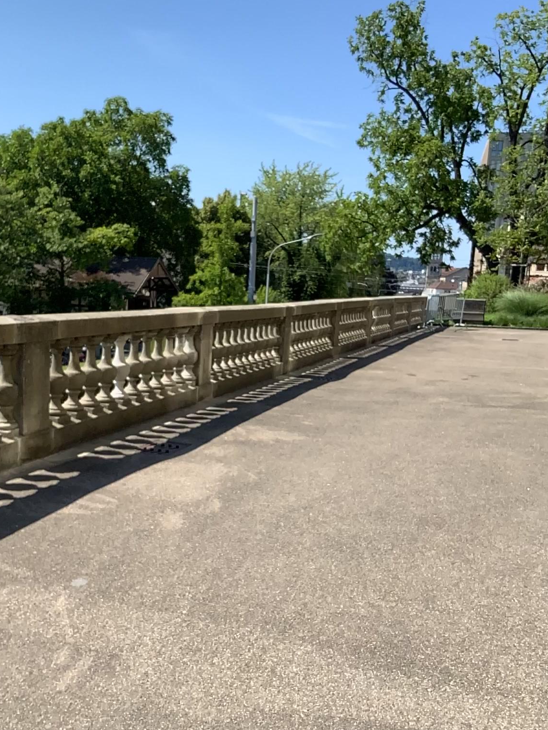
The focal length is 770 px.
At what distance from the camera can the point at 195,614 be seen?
3.32 metres

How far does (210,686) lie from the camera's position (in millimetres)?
2750

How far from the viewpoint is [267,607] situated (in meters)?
3.44

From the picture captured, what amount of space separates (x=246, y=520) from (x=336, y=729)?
2.15m

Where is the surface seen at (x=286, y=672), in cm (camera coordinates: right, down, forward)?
(5, 117, 288)

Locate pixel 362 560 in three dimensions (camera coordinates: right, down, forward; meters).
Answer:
(0.46, 1.04, 4.05)

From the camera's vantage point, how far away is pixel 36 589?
3486mm

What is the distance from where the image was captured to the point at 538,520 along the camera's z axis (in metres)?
4.68

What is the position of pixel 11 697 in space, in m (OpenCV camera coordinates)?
(-0.90, 1.14, 2.59)

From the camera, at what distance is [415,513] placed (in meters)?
4.84

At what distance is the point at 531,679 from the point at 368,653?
61cm

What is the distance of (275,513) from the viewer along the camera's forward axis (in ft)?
15.7

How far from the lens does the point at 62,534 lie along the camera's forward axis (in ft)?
13.9

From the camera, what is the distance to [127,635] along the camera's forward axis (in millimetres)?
3083
